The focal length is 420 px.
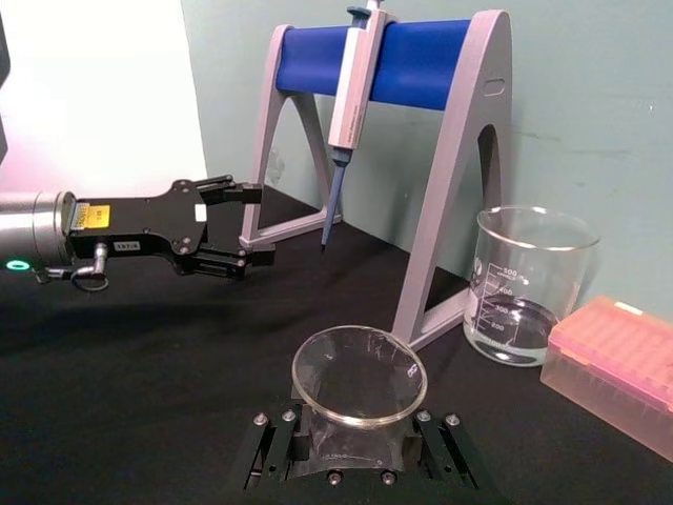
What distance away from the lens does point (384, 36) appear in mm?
370

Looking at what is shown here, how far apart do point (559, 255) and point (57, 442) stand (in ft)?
1.263

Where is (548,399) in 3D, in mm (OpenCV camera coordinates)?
(170, 116, 325)

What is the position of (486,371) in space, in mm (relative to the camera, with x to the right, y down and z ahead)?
(131, 102, 353)

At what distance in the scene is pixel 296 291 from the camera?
18.37 inches

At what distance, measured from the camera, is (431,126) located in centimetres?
47.7

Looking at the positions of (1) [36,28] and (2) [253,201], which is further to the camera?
(1) [36,28]

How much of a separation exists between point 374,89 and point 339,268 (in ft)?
0.720

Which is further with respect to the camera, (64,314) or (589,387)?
(64,314)

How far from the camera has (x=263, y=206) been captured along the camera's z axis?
0.719 meters

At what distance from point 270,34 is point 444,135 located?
0.482 meters

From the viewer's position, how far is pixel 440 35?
329 mm

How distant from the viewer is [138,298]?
0.454 m

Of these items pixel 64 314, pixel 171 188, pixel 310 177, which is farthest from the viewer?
pixel 310 177

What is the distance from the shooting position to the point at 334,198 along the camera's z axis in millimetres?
412

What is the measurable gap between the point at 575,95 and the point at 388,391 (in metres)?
0.322

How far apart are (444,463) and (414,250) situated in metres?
0.242

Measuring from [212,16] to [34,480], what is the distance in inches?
32.41

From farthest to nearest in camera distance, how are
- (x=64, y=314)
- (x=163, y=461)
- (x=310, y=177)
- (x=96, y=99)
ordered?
(x=96, y=99), (x=310, y=177), (x=64, y=314), (x=163, y=461)

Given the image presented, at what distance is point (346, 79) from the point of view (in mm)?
369

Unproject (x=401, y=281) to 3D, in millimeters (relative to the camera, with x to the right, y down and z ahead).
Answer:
(80, 34, 490)

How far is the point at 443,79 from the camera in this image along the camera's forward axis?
1.076 ft

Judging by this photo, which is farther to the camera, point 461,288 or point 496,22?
point 461,288
